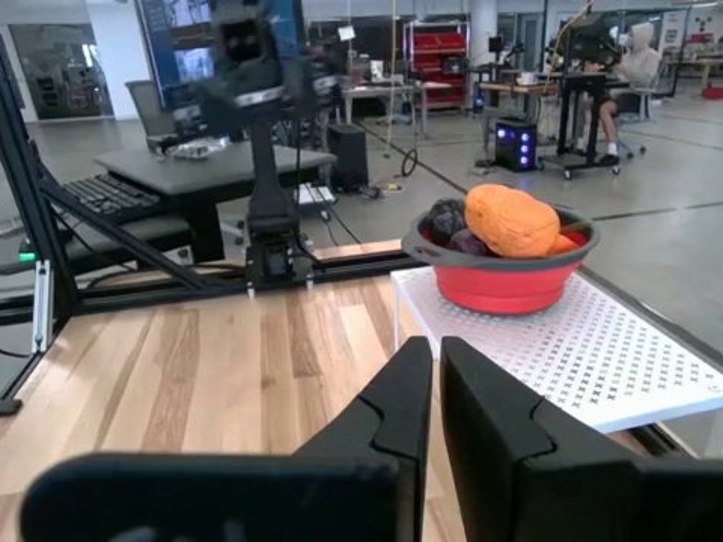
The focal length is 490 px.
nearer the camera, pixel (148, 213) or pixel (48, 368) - pixel (48, 368)
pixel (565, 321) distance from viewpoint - 49.1 centimeters
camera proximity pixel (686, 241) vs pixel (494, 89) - pixel (686, 241)
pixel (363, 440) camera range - 6.1 centimeters
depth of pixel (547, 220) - 42.9 centimeters
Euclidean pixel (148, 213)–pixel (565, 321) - 96.4 centimeters
